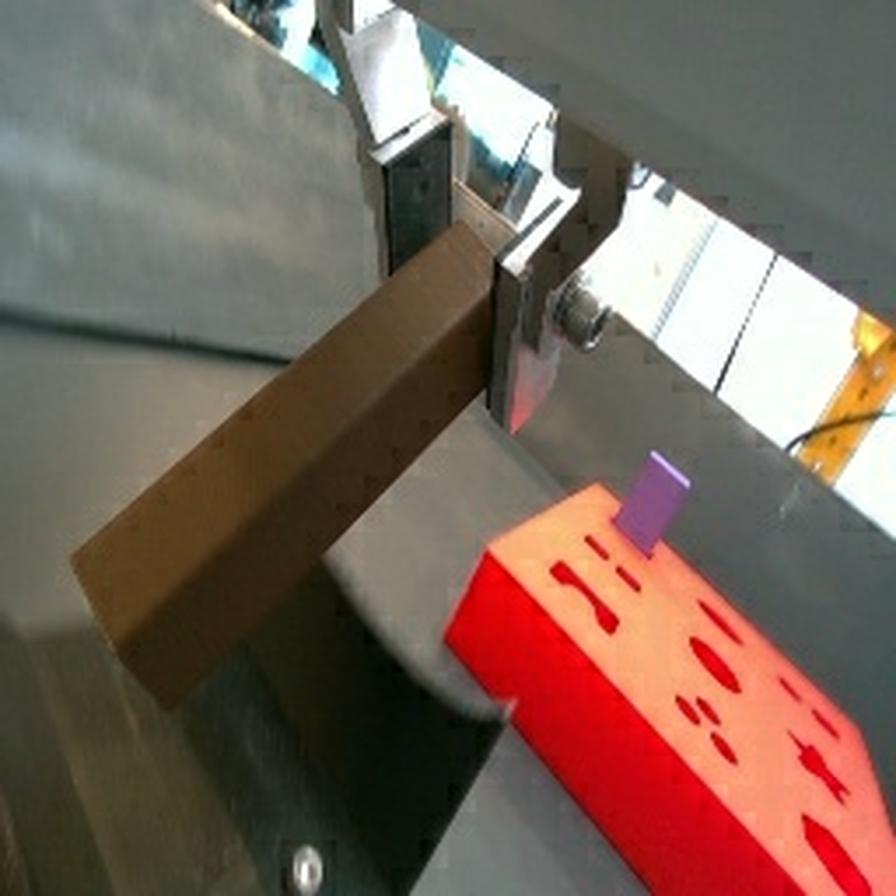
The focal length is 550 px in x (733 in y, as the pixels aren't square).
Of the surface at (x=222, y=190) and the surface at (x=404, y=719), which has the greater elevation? The surface at (x=222, y=190)
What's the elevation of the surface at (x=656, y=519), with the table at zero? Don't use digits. Seven centimetres
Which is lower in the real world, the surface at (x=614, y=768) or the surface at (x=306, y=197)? The surface at (x=614, y=768)
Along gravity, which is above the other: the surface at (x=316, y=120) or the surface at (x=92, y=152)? The surface at (x=316, y=120)
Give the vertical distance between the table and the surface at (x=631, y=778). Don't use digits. Two centimetres
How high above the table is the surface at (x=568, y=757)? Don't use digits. Zero centimetres
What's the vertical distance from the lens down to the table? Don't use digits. Fifteen centimetres
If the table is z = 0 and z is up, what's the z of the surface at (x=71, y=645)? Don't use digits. Zero centimetres
